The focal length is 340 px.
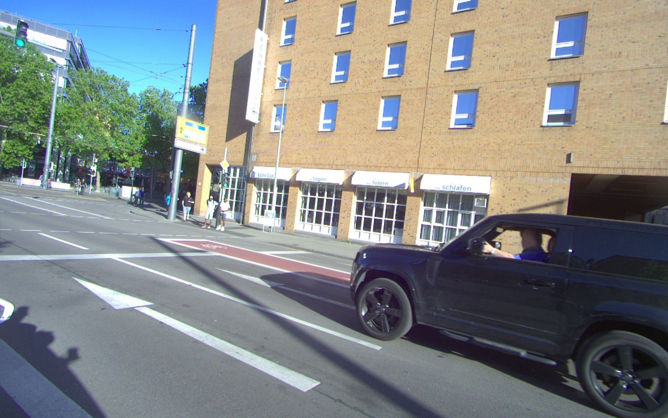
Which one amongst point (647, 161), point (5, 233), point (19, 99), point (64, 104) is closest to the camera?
point (5, 233)

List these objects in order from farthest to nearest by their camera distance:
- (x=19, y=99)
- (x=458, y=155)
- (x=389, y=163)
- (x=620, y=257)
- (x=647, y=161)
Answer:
1. (x=19, y=99)
2. (x=389, y=163)
3. (x=458, y=155)
4. (x=647, y=161)
5. (x=620, y=257)

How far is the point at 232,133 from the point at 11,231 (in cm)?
1646

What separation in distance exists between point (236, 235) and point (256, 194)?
6373 mm

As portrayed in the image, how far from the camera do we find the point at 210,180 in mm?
26503

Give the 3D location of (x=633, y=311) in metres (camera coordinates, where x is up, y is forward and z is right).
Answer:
(-0.88, 3.38, 2.93)

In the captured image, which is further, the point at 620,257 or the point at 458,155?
the point at 458,155

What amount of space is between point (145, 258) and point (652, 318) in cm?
889

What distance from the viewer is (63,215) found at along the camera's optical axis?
626 inches

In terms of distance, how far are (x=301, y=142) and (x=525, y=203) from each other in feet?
41.9

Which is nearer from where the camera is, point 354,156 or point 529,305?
point 529,305

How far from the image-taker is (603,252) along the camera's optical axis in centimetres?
361

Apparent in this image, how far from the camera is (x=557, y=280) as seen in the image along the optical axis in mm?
3720

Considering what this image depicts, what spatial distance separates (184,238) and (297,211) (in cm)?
864

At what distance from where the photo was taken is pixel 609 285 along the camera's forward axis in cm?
358

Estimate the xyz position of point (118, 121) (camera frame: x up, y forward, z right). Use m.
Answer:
(15.36, 56.55, -35.77)

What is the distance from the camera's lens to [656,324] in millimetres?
3227

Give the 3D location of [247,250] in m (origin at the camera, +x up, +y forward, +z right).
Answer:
(-1.11, 12.45, -3.20)

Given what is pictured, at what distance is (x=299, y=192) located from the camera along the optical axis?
2130cm

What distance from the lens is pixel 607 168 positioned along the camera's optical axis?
528 inches

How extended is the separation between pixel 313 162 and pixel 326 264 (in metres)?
10.4

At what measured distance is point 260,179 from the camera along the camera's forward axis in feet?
73.6

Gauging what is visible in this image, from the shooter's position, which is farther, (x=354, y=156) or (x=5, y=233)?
(x=354, y=156)
